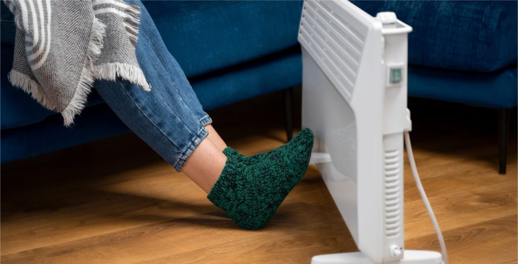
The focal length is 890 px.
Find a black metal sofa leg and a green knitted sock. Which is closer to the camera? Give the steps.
Black metal sofa leg: pixel (503, 138), depth ≈ 204.1 cm
Green knitted sock: pixel (261, 182), depth ≈ 174.2 cm
Comparison: 174.2 < 204.1
Closer to the camera: green knitted sock
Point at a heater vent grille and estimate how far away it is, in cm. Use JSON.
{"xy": [392, 193], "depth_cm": 147.0}
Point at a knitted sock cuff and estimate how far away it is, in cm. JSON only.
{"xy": [225, 184], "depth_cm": 174.9}
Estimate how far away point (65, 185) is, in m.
2.15
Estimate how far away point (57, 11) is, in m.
1.61
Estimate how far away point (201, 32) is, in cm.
200.3
